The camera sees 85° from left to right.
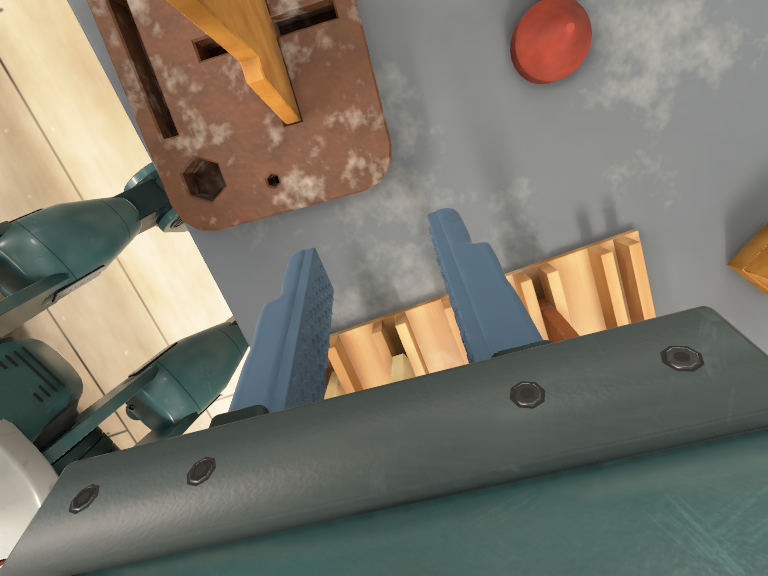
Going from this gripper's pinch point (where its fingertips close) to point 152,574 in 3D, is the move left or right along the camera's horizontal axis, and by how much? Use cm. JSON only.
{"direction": "left", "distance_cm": 2.7}

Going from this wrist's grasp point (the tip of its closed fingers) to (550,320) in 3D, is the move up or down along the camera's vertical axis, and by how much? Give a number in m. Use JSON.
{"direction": "down", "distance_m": 0.040}

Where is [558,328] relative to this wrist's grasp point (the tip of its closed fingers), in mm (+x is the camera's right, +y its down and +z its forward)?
(145, 46, 187)

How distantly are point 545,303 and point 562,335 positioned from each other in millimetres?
56

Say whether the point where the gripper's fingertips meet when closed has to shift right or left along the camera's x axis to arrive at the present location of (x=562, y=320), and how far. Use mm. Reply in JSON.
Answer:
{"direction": "right", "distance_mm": 151}

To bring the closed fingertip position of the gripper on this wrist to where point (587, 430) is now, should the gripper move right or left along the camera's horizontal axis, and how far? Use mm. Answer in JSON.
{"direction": "right", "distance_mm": 27}

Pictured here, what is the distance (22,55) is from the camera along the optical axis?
1.134 m

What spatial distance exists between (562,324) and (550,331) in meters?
0.023

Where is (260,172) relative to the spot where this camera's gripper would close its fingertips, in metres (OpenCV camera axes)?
(-0.098, -0.081, 0.184)

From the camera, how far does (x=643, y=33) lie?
0.333 metres

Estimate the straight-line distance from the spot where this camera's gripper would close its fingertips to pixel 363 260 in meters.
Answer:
0.246

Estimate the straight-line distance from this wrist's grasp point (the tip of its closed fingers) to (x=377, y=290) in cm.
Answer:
25.4

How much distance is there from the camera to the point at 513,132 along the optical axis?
358 millimetres

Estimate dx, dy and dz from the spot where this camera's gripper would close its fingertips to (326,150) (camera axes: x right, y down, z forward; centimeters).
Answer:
(-4.3, -9.6, 17.7)

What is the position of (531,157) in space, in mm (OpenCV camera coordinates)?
(129, -114, 364)

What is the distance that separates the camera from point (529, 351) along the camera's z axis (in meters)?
0.064

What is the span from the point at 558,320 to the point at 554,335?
0.014m

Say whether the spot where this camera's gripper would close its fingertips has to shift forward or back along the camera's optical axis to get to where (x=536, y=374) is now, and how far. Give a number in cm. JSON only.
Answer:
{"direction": "back", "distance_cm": 9.2}

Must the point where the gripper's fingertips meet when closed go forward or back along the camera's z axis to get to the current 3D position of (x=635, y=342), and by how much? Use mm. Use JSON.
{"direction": "back", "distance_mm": 92}

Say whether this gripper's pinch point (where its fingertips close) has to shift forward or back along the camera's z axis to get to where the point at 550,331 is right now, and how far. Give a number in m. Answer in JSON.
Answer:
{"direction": "forward", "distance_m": 0.211}
